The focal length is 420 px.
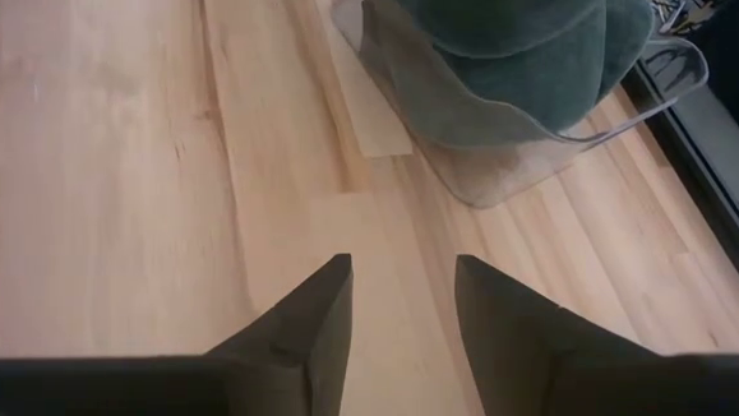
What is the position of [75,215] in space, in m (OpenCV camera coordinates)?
(-0.170, 0.004, 0.238)

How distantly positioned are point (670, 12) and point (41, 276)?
106.10 inches

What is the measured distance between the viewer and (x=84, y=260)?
229mm

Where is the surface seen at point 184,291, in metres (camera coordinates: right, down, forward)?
(-0.105, 0.047, 0.235)

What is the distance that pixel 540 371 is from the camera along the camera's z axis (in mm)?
65

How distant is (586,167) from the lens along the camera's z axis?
35.2 centimetres

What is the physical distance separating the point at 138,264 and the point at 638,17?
1.084ft

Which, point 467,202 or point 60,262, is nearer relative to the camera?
point 60,262

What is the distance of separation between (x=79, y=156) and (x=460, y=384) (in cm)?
27.1

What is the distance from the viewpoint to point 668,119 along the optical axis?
38.6 centimetres

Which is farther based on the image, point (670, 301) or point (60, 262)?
point (670, 301)

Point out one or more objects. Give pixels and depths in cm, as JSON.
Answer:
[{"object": "green hat", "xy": [512, 33], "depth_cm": 24.8}]

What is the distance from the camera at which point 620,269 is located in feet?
1.035

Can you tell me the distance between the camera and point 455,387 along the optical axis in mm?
249

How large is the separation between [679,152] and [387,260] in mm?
305

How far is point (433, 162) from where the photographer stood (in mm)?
316

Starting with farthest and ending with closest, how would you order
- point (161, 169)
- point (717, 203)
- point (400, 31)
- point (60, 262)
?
1. point (717, 203)
2. point (400, 31)
3. point (161, 169)
4. point (60, 262)

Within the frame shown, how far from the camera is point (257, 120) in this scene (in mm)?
295
